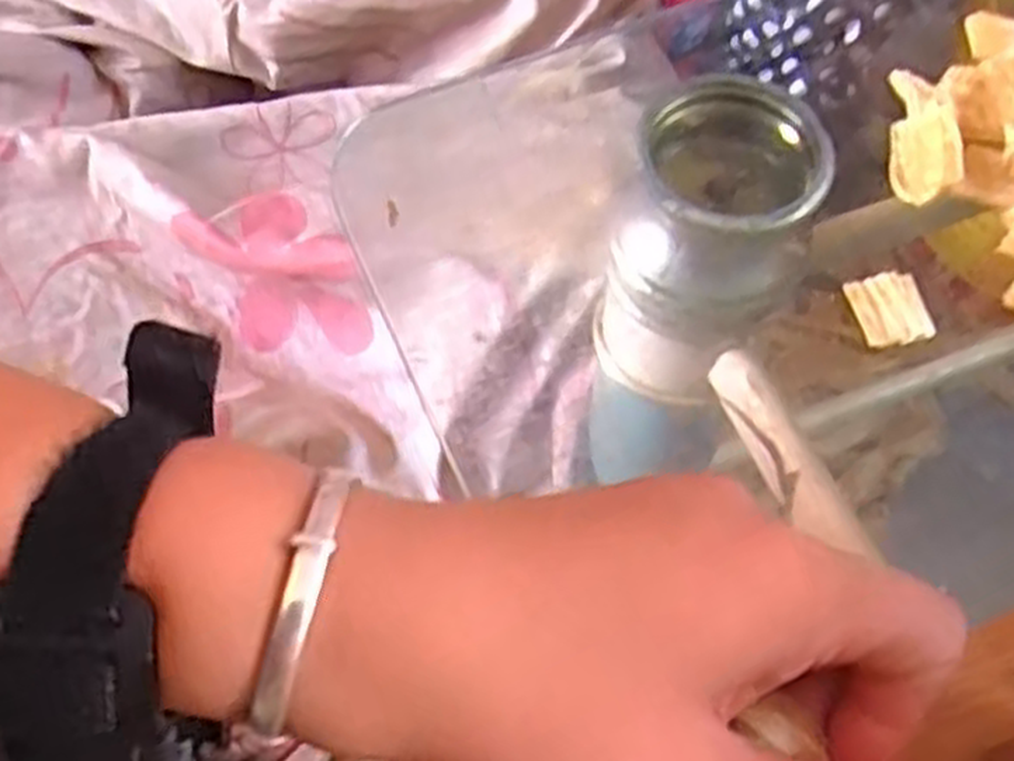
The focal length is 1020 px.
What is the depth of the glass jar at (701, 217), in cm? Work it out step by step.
Endpoints: (755, 80), (674, 401)
Real size ≈ 13.5 cm
Size in pixels = √((755 − 674)² + (401 − 80)²) = 331 px
Depth = focal length × real size ÷ size in pixels = 1020 × 13.5 ÷ 331 = 41.6 cm
